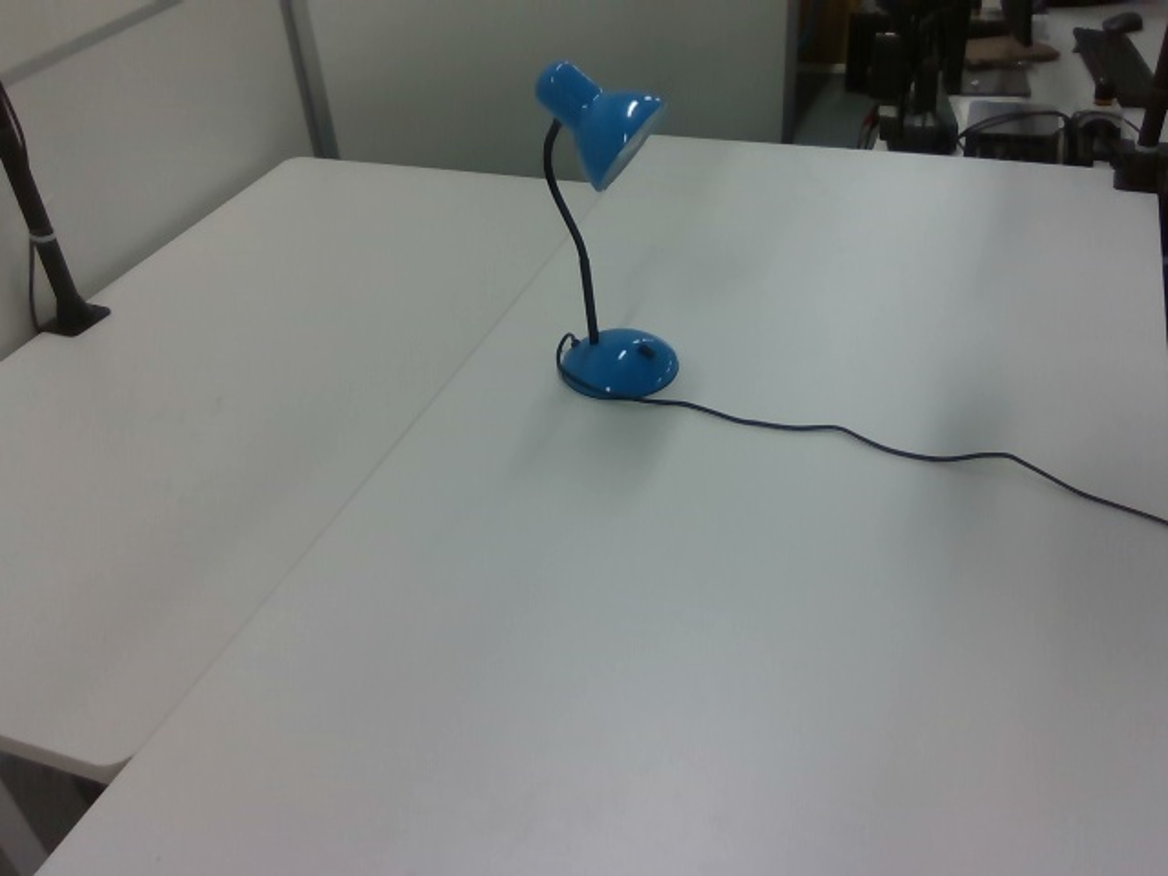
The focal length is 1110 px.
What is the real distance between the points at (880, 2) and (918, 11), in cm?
3.8
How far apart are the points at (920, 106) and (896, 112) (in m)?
0.101
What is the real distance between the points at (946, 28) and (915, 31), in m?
0.089
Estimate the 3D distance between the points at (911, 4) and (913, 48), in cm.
4.0
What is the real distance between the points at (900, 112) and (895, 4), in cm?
9.5
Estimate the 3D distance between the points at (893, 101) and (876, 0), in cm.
9.7
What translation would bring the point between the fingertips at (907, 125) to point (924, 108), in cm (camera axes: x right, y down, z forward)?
2.5, -2.4, 2.7
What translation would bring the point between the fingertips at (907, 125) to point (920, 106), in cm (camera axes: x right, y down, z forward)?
2.1, -2.6, 2.9
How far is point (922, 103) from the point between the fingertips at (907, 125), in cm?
4.5
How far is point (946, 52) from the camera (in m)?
1.102
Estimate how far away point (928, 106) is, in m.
1.120
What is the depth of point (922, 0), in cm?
99.7
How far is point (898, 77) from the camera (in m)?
1.008
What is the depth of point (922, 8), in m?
1.000
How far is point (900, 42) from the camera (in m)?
0.991
